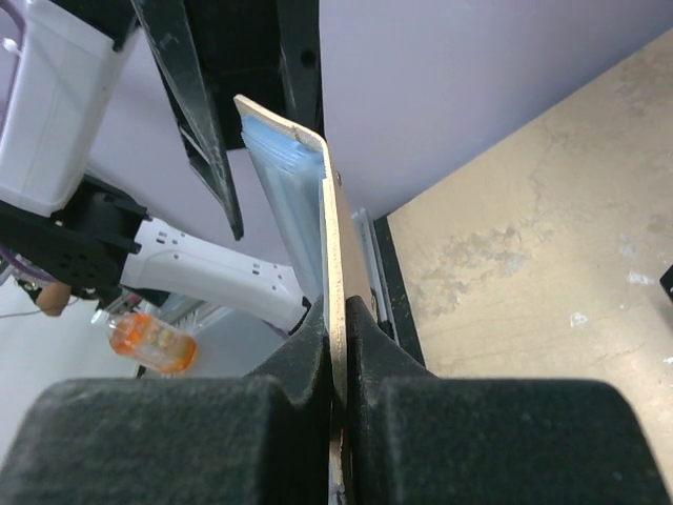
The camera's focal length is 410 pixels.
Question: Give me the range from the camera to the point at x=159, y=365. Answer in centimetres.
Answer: The point at x=159, y=365 sits about 83.8 cm away.

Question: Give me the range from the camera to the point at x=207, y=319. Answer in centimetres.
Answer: The point at x=207, y=319 sits about 92.5 cm away.

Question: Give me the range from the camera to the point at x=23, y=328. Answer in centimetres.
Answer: The point at x=23, y=328 sits about 220.8 cm away.

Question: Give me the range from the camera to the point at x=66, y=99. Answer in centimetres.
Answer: The point at x=66, y=99 sits about 29.3 cm away.

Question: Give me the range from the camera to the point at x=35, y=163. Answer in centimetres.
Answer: The point at x=35, y=163 sits about 32.4 cm away.

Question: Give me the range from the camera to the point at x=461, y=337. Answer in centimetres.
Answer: The point at x=461, y=337 sits about 50.8 cm away.

